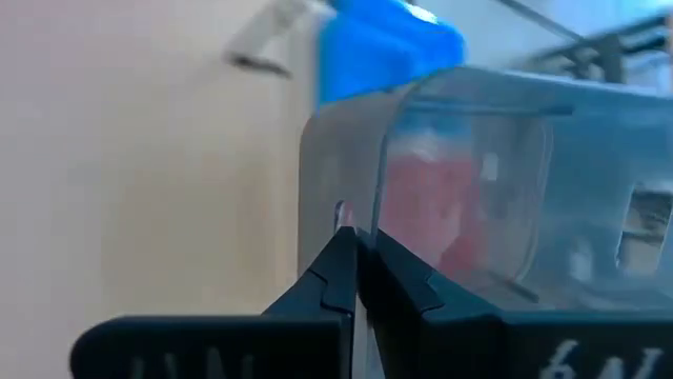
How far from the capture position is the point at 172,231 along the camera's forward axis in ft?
1.344

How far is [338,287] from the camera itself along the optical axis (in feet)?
0.220

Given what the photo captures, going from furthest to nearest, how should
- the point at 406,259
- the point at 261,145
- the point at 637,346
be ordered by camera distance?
the point at 261,145 → the point at 406,259 → the point at 637,346

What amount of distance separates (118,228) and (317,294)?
39.3 cm

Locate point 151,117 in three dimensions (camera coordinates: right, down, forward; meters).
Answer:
(-0.213, -0.084, 0.391)

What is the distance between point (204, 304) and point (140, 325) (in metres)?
0.449

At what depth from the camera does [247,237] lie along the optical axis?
1.529 feet

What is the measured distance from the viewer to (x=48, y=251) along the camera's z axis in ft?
1.122

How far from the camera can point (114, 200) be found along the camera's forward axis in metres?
0.373

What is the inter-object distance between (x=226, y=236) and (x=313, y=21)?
33.9 cm

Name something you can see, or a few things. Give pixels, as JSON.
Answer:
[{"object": "grey basket", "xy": [505, 180]}]

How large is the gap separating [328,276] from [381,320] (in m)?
0.023

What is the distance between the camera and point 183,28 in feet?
1.331

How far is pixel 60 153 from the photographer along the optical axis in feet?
1.128

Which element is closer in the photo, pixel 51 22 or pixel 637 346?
pixel 637 346

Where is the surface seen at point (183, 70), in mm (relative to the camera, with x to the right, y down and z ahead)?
(-184, -145, 408)

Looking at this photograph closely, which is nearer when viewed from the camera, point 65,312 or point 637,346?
point 637,346

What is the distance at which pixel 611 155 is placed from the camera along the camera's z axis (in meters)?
0.204
